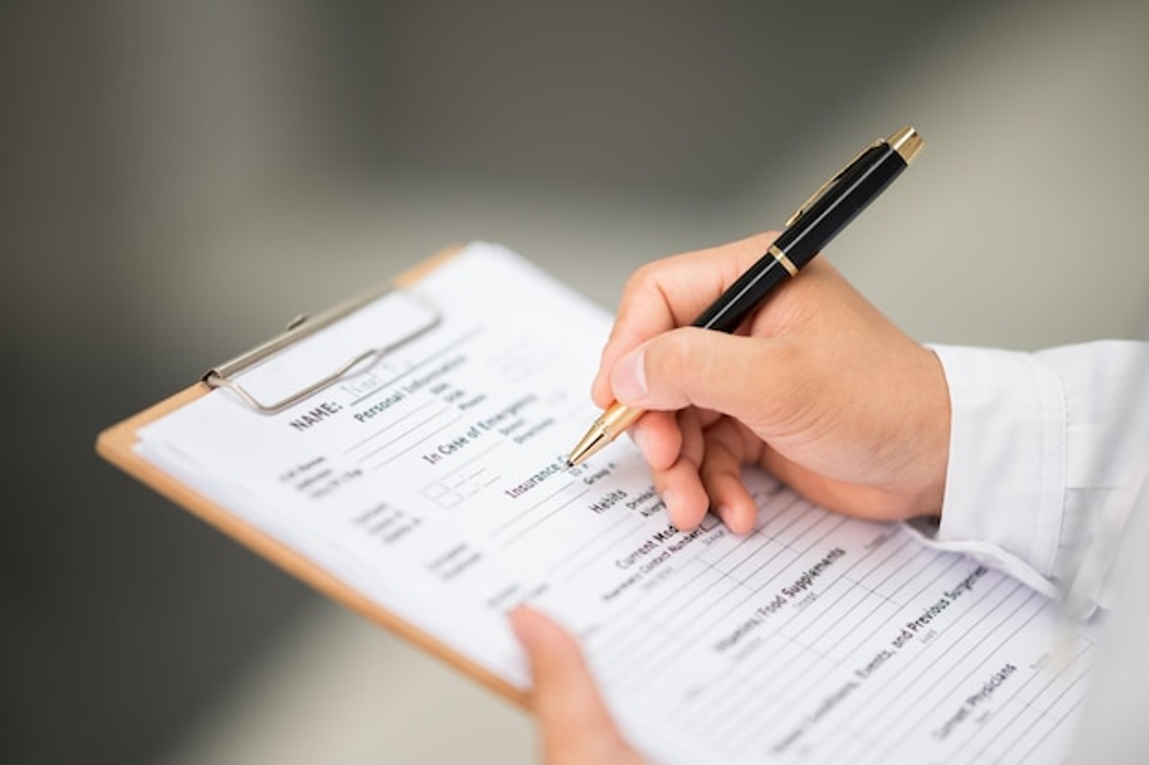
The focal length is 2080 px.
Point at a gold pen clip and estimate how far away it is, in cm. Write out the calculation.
Location: (828, 184)
Endpoints: (786, 224), (881, 138)
Size in pixels = √((881 - 786)² + (224 - 138)²) = 128 px
Actual size ≈ 3.9 cm
Distance from the camera = focal length · actual size / size in pixels = 2080 · 3.9 / 128 = 63.4 cm
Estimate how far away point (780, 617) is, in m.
0.588
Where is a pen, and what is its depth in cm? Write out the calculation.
Location: (784, 259)
Endpoints: (568, 465), (913, 131)
Size in pixels = √((913 - 568)² + (465 - 131)²) = 480 px
Actual size ≈ 14.4 cm
Distance from the camera = focal length · actual size / size in pixels = 2080 · 14.4 / 480 = 62.4 cm
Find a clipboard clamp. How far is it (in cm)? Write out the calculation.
Location: (307, 331)
Endpoints: (208, 386), (432, 305)
Size in pixels = √((432 - 208)² + (386 - 305)²) = 238 px
Actual size ≈ 7.6 cm
Distance from the camera = focal length · actual size / size in pixels = 2080 · 7.6 / 238 = 66.4 cm
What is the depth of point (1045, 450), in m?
0.628
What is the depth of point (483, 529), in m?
0.597
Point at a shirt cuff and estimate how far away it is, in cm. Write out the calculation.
Location: (1004, 461)
Endpoints: (995, 349), (1019, 578)
Size in pixels = √((1019 - 995)² + (578 - 349)²) = 230 px
Actual size ≈ 7.0 cm
Distance from the camera = focal length · actual size / size in pixels = 2080 · 7.0 / 230 = 63.3 cm
